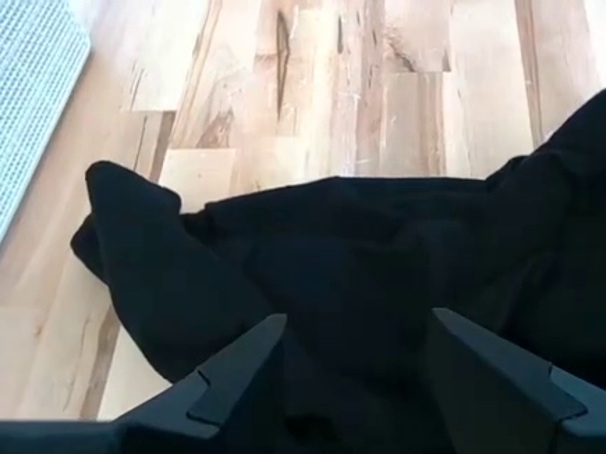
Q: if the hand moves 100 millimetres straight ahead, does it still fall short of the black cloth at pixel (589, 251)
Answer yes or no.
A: No
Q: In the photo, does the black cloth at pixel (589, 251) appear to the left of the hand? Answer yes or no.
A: No
